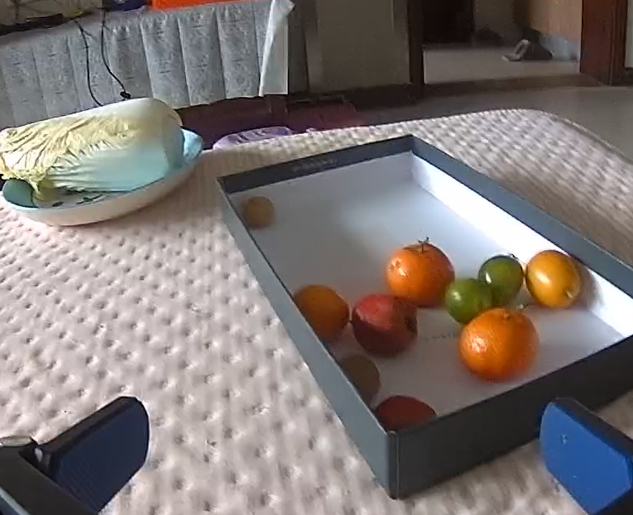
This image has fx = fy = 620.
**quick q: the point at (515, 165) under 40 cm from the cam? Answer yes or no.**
no

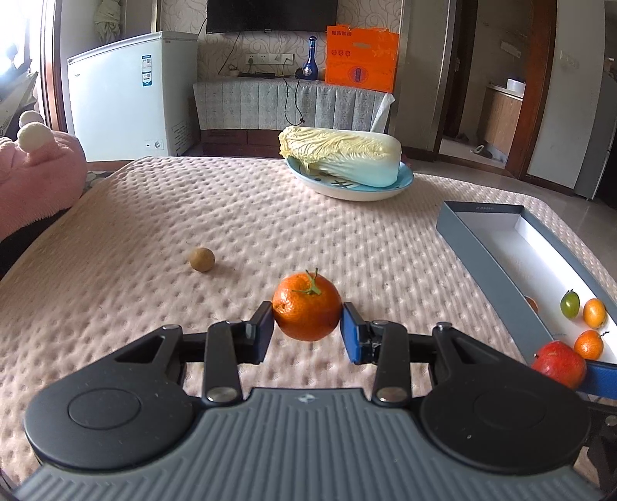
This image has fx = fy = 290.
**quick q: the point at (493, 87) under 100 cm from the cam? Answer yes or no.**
no

